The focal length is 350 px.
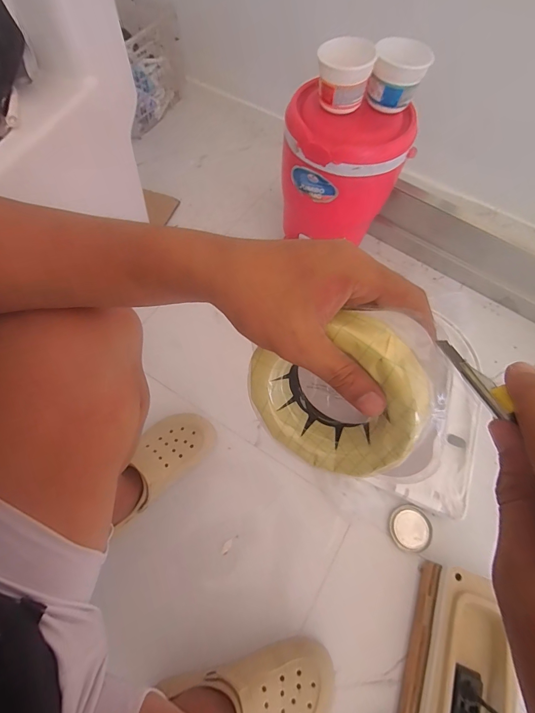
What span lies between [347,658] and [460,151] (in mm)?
1202

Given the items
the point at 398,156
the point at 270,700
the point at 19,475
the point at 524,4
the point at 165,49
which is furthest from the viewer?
the point at 165,49

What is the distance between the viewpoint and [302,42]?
1638 millimetres

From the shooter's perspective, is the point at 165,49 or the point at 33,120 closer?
the point at 33,120

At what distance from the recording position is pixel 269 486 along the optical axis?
1016mm

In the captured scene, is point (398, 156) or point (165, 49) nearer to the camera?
point (398, 156)

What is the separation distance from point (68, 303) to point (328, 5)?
1.97 meters

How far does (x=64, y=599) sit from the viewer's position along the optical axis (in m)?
0.35

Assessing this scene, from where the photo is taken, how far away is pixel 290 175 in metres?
0.66

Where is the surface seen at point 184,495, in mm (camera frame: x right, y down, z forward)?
(-249, 412, 1054)

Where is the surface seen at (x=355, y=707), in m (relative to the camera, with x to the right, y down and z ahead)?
(0.131, 0.522, 0.548)

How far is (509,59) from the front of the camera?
0.83m

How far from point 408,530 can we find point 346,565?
12.8 centimetres

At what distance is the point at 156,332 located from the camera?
82.7cm

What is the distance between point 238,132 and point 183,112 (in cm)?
20.2

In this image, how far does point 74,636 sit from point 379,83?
824mm

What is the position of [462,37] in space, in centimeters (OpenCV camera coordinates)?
(46.4, -76.3, 83.2)

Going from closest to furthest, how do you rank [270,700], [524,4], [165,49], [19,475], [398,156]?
1. [19,475]
2. [270,700]
3. [398,156]
4. [524,4]
5. [165,49]

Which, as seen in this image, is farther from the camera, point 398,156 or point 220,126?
point 220,126

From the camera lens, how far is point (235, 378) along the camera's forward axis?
799mm

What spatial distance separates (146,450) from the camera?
62.8 centimetres

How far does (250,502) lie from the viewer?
3.421ft

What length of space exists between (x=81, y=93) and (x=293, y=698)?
0.95 m
